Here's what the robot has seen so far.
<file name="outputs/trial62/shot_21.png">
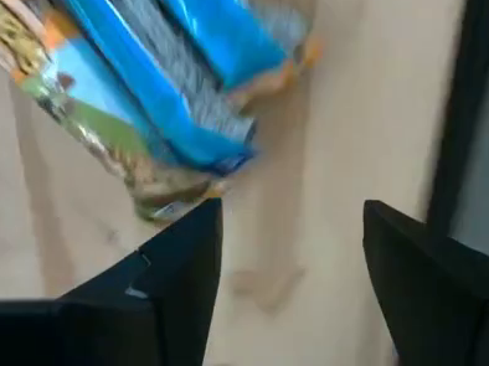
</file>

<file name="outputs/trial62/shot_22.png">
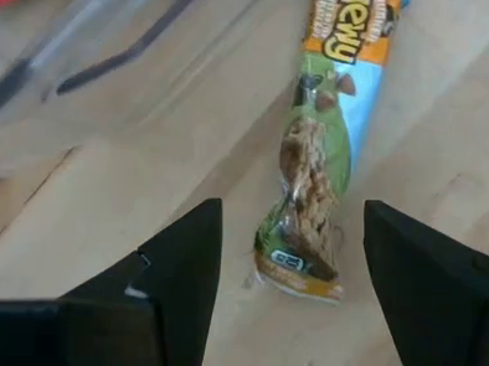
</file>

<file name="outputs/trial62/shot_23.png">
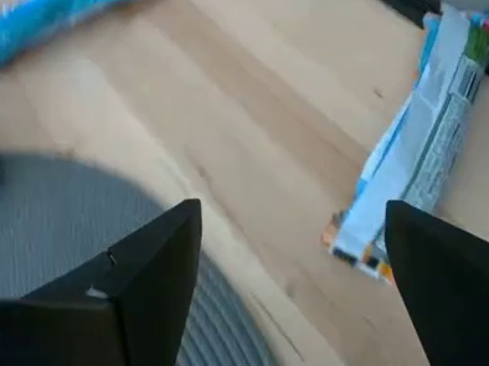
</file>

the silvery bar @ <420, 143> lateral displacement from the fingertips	right 2 inches
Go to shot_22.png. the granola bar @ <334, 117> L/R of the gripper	right
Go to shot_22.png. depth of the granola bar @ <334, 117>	5 inches
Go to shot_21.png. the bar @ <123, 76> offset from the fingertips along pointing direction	2 inches
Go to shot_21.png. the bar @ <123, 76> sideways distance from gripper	left 2 inches
